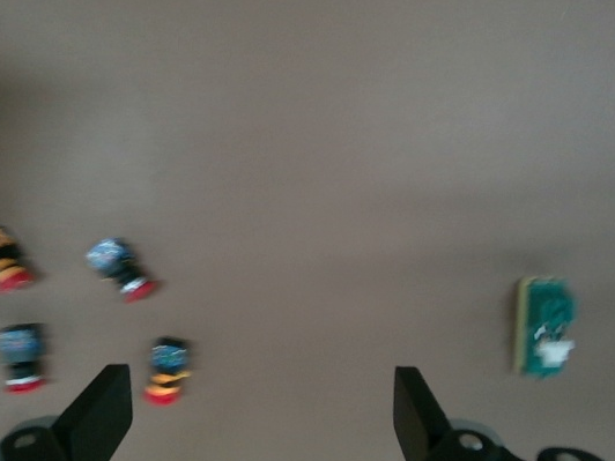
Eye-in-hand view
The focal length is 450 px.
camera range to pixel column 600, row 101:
57.2 centimetres
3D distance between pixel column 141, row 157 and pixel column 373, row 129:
28.2 centimetres
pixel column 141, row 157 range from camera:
52.5 centimetres
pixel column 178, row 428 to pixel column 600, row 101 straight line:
68.0 centimetres
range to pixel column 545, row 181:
57.9 centimetres
